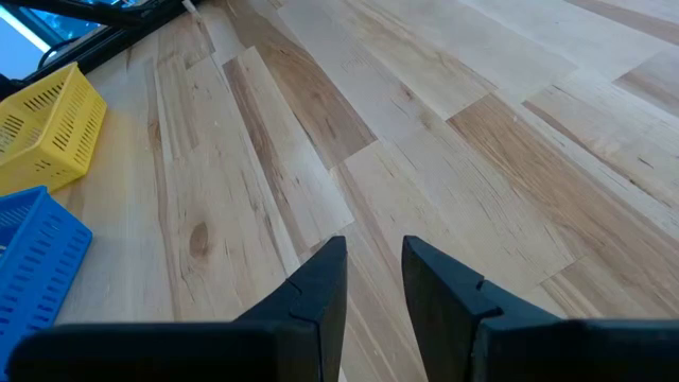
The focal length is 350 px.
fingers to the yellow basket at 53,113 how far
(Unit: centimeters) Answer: approximately 40.6 cm
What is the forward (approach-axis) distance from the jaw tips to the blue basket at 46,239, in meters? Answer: approximately 0.138 m
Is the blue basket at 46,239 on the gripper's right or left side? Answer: left
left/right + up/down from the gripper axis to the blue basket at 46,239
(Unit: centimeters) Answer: left by 24.2 cm and down by 7.2 cm
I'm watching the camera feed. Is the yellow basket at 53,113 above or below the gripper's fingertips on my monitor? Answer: above
